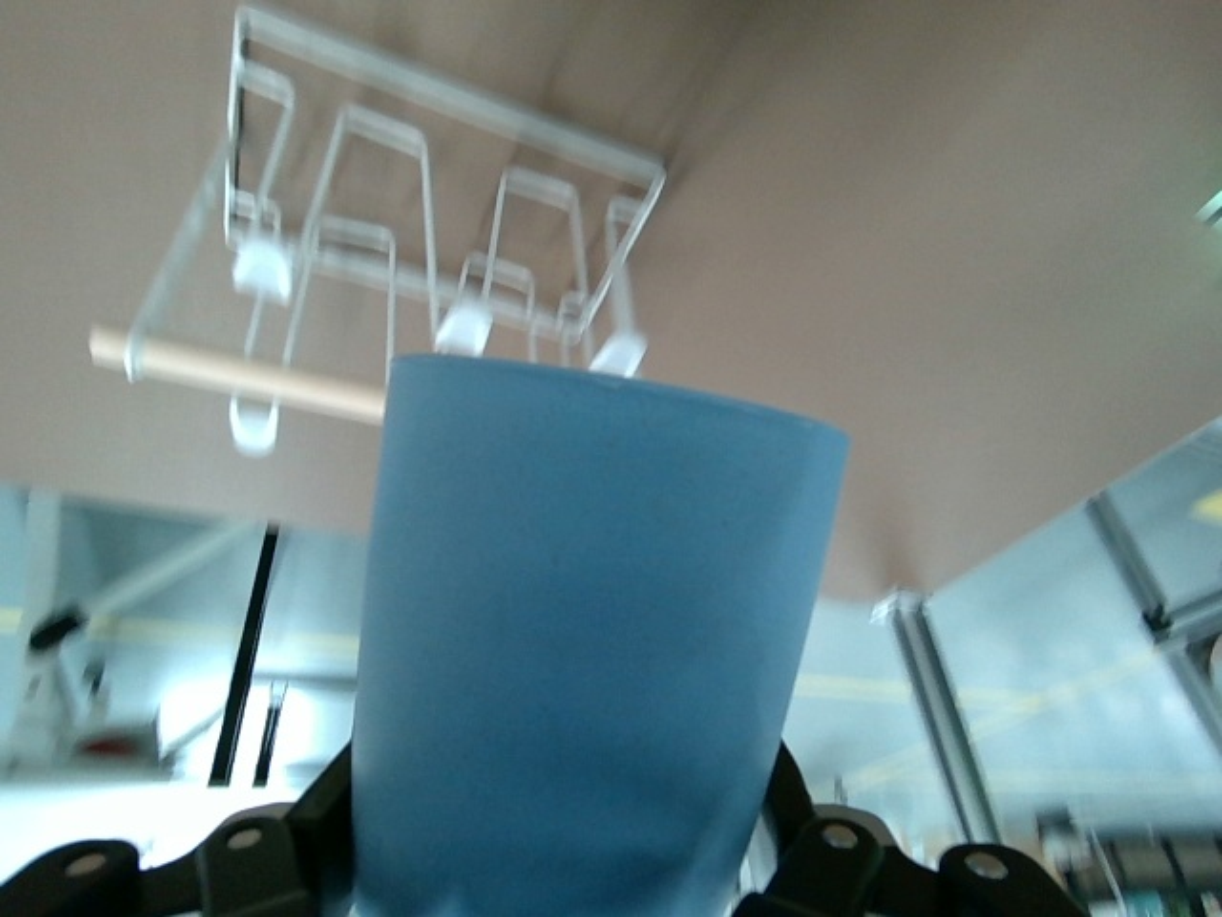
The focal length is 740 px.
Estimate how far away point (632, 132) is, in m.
0.409
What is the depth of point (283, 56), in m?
0.360
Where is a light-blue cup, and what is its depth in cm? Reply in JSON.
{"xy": [590, 631], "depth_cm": 9.3}
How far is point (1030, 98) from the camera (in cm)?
41.4
